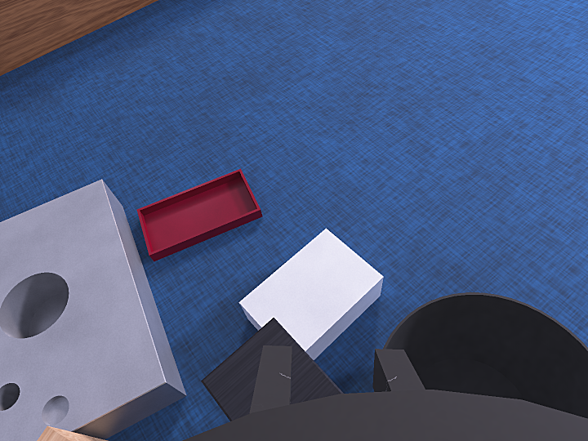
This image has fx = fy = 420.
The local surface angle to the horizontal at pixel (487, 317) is 71°.
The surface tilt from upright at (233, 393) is 90°.
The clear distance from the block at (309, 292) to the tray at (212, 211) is 0.061 metres.
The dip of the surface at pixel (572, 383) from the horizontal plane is 68°.
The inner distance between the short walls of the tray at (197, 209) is 0.091 metres.
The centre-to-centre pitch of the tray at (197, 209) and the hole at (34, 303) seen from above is 0.131 metres.
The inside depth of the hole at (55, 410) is 0.004 metres.
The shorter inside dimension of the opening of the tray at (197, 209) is 0.045 metres.
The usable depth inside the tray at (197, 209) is 0.008 metres.
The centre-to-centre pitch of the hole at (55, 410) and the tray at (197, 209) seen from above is 0.168 metres.
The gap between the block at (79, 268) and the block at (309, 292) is 0.057 metres.
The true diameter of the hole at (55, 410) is 0.016 metres.
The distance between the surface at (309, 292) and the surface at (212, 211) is 0.127 metres.
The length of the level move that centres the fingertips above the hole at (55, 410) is 0.164 metres.
